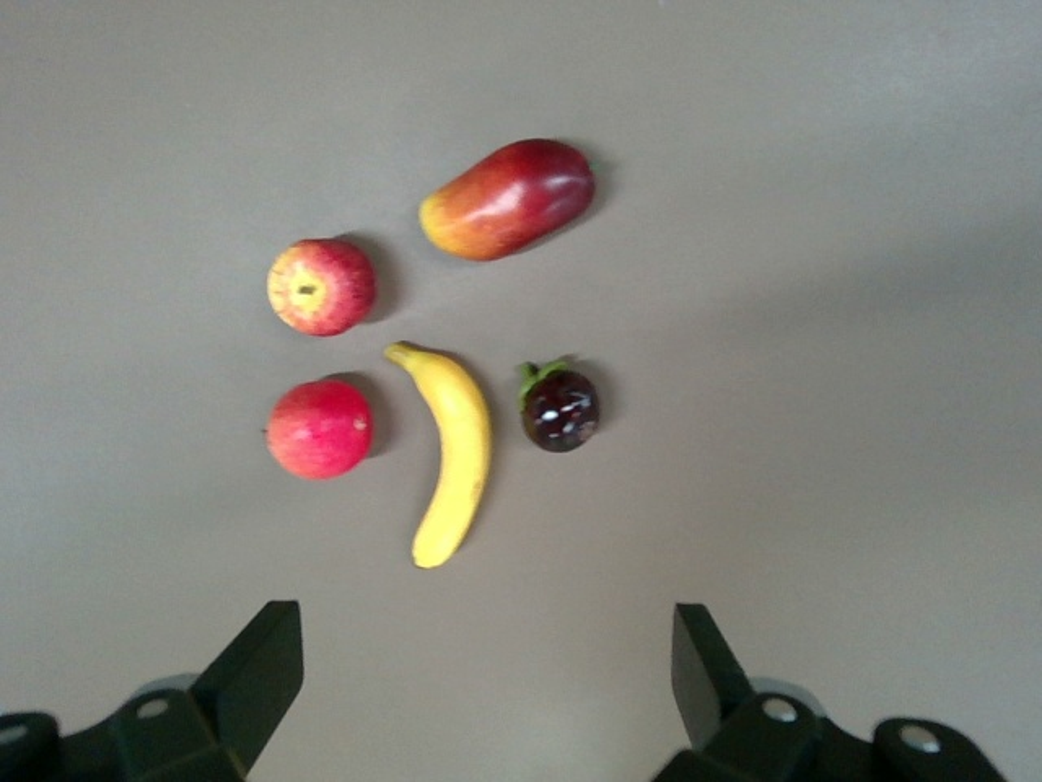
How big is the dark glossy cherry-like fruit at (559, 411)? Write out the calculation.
Physical size ≈ 6.6 cm
Endpoints: (559, 362), (559, 452)
Size in pixels = 452 - 362 = 90 px
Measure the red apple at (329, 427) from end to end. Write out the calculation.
Physical size ≈ 7.5 cm
Endpoints: (268, 435), (370, 423)
Size in pixels = √((370 - 268)² + (435 - 423)²) = 103 px
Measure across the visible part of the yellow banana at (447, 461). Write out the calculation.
Physical size ≈ 16.0 cm
Endpoints: (432, 352), (459, 544)
Size in pixels = √((459 - 432)² + (544 - 352)²) = 194 px
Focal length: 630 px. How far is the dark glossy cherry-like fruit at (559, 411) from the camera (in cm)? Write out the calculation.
Depth = focal length · physical size / size in pixels = 630 · 6.6 / 90 = 46.2 cm
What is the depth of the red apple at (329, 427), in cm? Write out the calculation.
Depth = focal length · physical size / size in pixels = 630 · 7.5 / 103 = 45.9 cm
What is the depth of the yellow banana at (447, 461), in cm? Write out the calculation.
Depth = focal length · physical size / size in pixels = 630 · 16.0 / 194 = 52.0 cm
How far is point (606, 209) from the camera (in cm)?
45.3
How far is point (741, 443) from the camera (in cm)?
49.0
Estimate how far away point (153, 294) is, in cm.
52.2
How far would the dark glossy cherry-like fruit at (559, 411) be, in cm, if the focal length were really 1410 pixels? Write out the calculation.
Depth = focal length · physical size / size in pixels = 1410 · 6.6 / 90 = 103.4 cm
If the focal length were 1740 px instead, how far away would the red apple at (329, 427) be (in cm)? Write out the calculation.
Depth = focal length · physical size / size in pixels = 1740 · 7.5 / 103 = 126.7 cm
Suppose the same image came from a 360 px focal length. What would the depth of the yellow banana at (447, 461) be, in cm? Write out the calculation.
Depth = focal length · physical size / size in pixels = 360 · 16.0 / 194 = 29.7 cm
